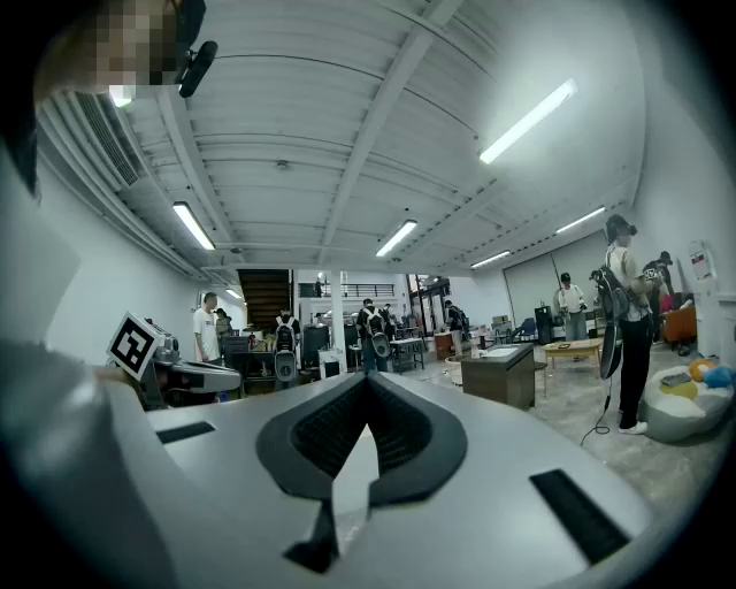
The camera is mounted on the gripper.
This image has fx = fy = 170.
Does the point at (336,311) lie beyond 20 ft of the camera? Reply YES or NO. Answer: NO
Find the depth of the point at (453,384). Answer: approximately 8.6 ft
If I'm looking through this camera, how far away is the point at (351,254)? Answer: approximately 13.0 ft
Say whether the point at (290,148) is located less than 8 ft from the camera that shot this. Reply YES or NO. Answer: YES
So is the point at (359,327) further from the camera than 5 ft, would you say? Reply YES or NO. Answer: YES
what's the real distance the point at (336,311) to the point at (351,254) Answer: approximately 4.4 ft
